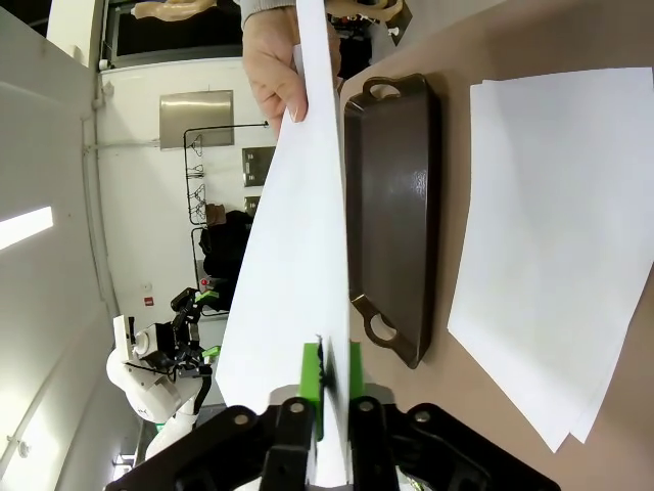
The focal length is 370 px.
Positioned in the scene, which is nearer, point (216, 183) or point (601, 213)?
point (601, 213)

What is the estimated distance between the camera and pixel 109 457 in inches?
117.70

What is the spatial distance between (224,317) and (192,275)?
683 mm

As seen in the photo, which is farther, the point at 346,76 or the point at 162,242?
the point at 162,242

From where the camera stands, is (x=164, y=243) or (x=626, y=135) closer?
(x=626, y=135)

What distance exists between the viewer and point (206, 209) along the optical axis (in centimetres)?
400.3

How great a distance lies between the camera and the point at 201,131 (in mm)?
3812

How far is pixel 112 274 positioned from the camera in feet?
12.812

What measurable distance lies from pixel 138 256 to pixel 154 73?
7.040ft

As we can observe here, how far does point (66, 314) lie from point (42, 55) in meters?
2.309

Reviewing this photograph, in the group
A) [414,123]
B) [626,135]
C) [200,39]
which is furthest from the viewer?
[200,39]

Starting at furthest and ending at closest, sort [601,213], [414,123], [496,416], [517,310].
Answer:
[414,123] → [496,416] → [517,310] → [601,213]

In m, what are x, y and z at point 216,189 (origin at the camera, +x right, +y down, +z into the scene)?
(-1.286, -0.762, 4.015)

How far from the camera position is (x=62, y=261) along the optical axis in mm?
2756

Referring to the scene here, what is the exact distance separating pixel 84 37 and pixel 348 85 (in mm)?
4020

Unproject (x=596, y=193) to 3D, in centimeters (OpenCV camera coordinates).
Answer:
(20.0, -4.7, 22.3)

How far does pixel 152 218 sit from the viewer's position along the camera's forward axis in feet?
12.770

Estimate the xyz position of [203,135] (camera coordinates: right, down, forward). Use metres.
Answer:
(-1.408, -1.360, 3.828)

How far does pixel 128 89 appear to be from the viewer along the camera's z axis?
346.8cm

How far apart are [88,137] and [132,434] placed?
3.556 meters

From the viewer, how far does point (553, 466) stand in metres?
0.267

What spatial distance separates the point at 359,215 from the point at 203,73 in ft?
12.743

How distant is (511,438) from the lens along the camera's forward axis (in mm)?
331
